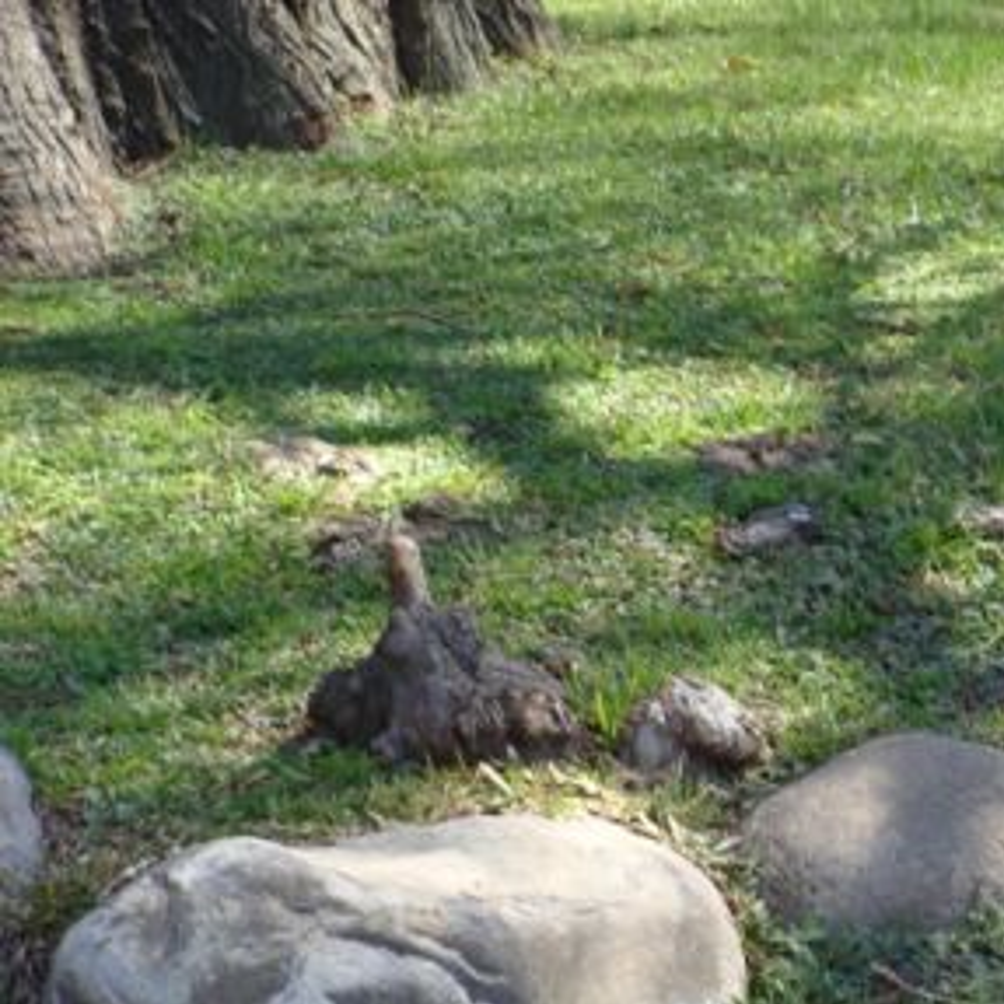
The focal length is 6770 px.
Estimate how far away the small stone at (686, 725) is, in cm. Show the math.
Edge pixels: (620, 743), (768, 743)
True size ≈ 35.2 cm
Size in the image = 768 - 620 = 148 px
Depth = focal length * true size / size in the image = 6770 * 35.2 / 148 = 1610.2 cm
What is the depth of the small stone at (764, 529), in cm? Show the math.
Edge pixels: (718, 541), (819, 515)
True size ≈ 27.9 cm
Size in the image = sqrt((819 - 718)^2 + (541 - 515)^2) = 104 px
Depth = focal length * true size / size in the image = 6770 * 27.9 / 104 = 1816.2 cm
